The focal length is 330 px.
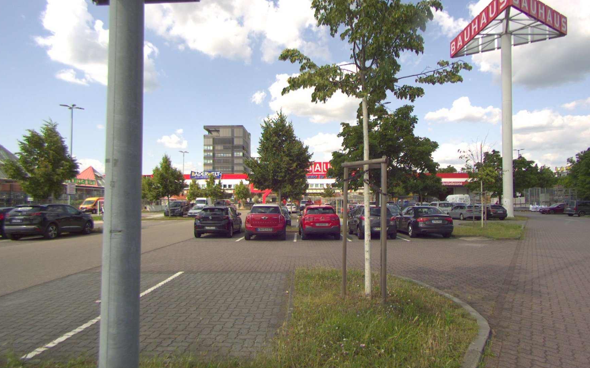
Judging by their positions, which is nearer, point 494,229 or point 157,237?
point 157,237

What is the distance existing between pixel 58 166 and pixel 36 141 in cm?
170

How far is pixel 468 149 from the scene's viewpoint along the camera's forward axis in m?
17.9

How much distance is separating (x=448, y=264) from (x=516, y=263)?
5.68 ft

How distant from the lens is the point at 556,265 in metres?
7.82

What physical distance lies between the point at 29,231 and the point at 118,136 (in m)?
16.7

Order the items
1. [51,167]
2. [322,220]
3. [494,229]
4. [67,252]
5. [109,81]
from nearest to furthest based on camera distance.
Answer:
[109,81] → [67,252] → [322,220] → [494,229] → [51,167]

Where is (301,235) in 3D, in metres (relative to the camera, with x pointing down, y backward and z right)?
(2.15, -14.37, 0.29)

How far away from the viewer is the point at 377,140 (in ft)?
58.8

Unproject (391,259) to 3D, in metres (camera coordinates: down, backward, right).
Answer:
(1.95, -8.86, 2.59)

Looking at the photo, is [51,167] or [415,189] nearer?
[51,167]

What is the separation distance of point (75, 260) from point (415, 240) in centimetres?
1154

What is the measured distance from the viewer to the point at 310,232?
1475cm

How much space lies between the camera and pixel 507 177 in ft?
114

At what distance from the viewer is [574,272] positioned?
7.11 metres

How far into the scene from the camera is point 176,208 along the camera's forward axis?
38.3m

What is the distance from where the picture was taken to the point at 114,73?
6.71 feet

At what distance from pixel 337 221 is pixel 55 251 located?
1000 cm

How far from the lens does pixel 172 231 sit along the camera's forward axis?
17558 millimetres

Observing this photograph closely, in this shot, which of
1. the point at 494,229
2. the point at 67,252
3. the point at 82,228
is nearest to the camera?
the point at 67,252

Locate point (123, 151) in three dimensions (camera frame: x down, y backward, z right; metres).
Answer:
(-0.19, -2.05, -1.05)

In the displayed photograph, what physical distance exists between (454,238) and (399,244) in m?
3.49

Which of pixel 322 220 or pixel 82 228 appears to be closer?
pixel 322 220
